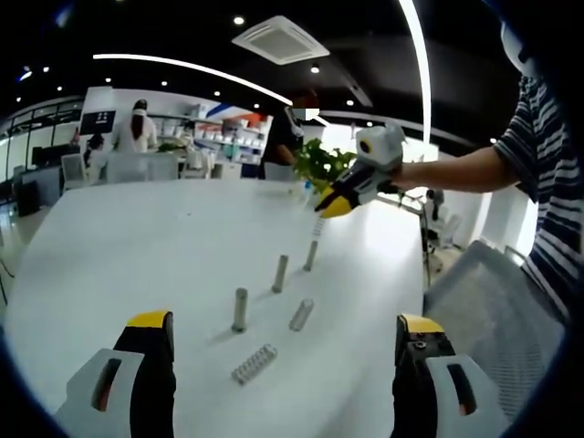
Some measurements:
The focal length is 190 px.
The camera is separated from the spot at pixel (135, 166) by 0.78 meters.
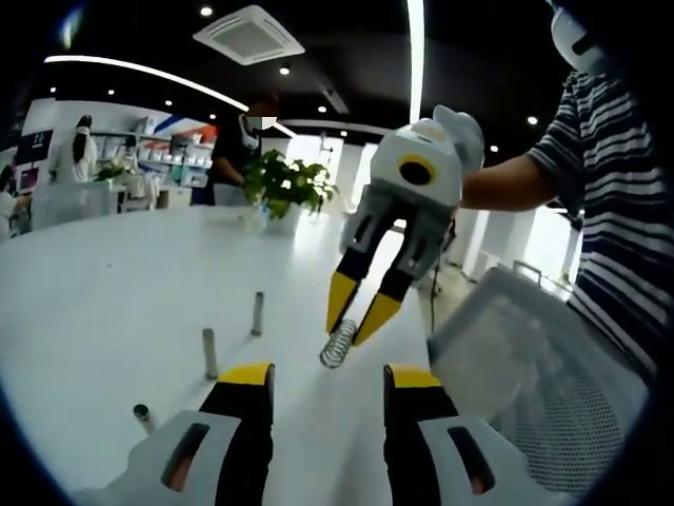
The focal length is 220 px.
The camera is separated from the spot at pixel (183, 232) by 0.60 meters.
